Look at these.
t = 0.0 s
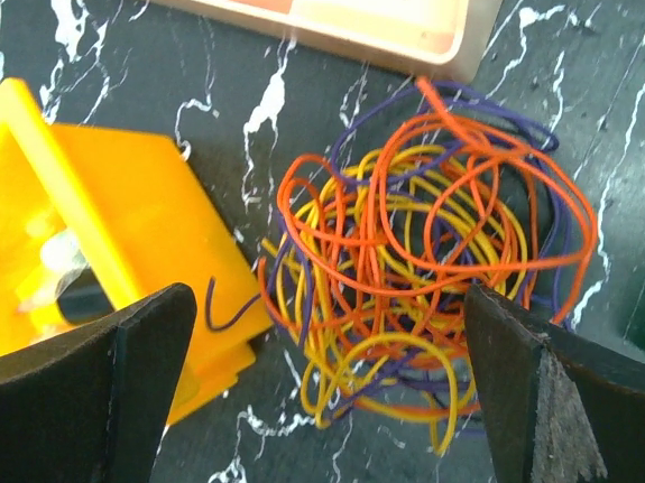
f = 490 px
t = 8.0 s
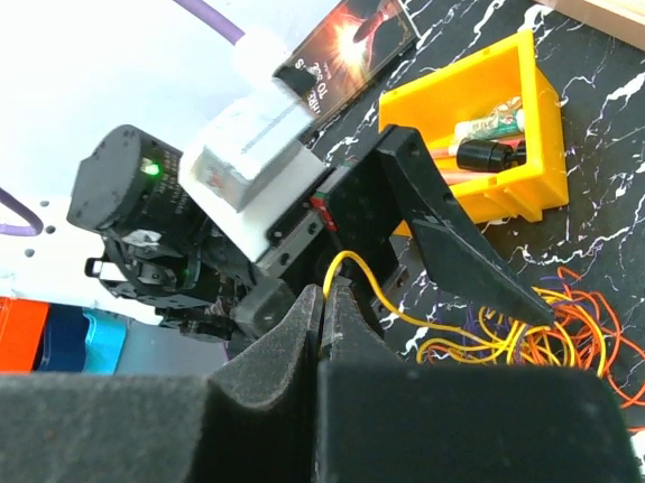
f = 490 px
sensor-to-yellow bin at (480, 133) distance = 41.4 centimeters
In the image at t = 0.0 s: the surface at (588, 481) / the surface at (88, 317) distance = 21.4 centimeters
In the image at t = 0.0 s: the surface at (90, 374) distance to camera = 9.2 centimeters
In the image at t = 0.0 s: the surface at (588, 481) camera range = 7.2 centimeters
